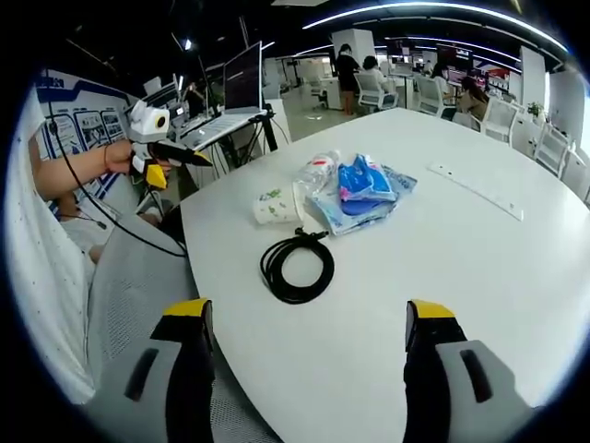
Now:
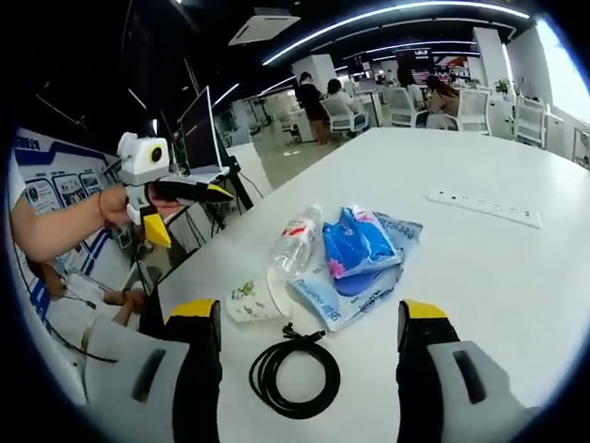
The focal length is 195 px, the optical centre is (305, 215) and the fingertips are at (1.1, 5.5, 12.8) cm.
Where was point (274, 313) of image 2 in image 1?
[292, 214]
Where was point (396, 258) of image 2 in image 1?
[391, 195]
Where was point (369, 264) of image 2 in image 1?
[370, 193]
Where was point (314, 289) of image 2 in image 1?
[325, 205]
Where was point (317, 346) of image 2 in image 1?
[320, 244]
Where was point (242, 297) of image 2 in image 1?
[269, 199]
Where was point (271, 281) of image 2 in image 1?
[295, 190]
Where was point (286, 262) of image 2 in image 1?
[306, 184]
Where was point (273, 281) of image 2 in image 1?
[296, 190]
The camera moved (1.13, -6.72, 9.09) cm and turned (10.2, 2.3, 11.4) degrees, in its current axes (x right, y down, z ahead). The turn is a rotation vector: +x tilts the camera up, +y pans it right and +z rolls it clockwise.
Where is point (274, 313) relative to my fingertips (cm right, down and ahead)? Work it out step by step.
Same point in image 1: (292, 214)
Lens distortion: too large to triangulate
Depth ≈ 23.0 cm
Right of the camera ≈ -4.0 cm
Down from the camera ≈ 12.8 cm
Offset = (right, down, depth) - fingertips = (-4.0, 12.8, 23.0) - (1.1, 5.5, 12.8) = (-5.1, 7.3, 10.2) cm
Between the fingers? no
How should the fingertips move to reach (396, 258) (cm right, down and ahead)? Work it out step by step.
Same point in image 1: (391, 195)
Lens distortion: too large to triangulate
Depth ≈ 24.9 cm
Right of the camera ≈ 13.0 cm
Down from the camera ≈ 6.1 cm
Offset = (right, down, depth) - fingertips = (13.0, 6.1, 24.9) - (1.1, 5.5, 12.8) = (11.9, 0.6, 12.1) cm
Between the fingers? no
